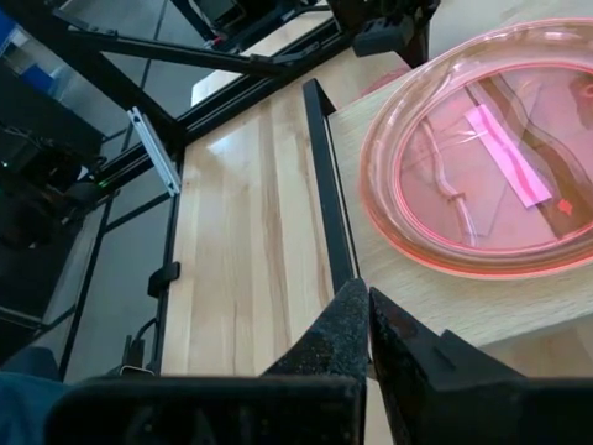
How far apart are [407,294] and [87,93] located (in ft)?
14.319

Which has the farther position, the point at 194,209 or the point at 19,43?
the point at 19,43

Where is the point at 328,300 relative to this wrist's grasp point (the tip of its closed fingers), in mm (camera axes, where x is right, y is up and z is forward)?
(15, -59, 291)

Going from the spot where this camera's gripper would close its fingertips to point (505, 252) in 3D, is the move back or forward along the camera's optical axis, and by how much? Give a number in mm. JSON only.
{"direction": "forward", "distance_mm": 61}

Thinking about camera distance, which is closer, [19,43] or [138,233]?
[138,233]

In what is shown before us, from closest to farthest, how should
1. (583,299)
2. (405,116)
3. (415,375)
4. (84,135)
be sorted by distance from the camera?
(415,375) < (583,299) < (405,116) < (84,135)

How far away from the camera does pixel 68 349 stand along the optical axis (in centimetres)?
208.9

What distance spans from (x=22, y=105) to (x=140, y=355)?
298.9 centimetres

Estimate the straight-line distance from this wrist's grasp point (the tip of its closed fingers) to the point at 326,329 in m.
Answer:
0.035

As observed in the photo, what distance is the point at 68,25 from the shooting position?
1.797ft

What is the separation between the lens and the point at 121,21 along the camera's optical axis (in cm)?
428.5

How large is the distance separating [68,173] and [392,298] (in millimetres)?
757

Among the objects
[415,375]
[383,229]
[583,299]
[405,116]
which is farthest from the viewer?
[405,116]

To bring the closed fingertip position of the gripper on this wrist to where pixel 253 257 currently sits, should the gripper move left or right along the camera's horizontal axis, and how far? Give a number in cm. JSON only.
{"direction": "left", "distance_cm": 6.8}

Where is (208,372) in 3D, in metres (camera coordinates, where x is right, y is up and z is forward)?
(-0.095, -0.163, 0.439)

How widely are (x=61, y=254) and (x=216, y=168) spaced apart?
94.60 inches

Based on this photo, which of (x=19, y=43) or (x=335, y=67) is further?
(x=19, y=43)

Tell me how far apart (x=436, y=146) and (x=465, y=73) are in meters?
0.048

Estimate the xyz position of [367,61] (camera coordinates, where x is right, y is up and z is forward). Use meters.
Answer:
(0.100, 0.226, 0.557)

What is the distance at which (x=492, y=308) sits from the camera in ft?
0.558

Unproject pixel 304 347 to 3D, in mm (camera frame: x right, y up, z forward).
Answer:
(1, -21, 68)

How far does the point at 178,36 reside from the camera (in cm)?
340.6

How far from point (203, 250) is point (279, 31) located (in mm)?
444

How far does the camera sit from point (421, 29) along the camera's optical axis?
426 millimetres

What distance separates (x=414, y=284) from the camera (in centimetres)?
19.7

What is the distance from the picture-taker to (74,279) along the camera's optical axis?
7.989ft

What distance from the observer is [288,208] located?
499mm
